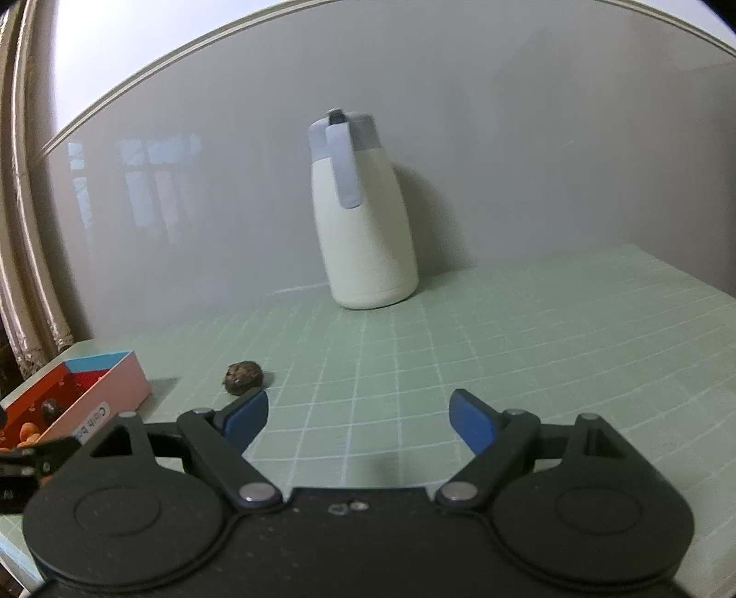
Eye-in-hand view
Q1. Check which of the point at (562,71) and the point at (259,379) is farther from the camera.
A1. point at (562,71)

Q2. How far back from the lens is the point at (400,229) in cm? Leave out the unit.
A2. 45.4

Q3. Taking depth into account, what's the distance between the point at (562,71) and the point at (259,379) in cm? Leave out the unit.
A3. 69.2

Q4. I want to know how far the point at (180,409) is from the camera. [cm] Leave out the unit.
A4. 31.9

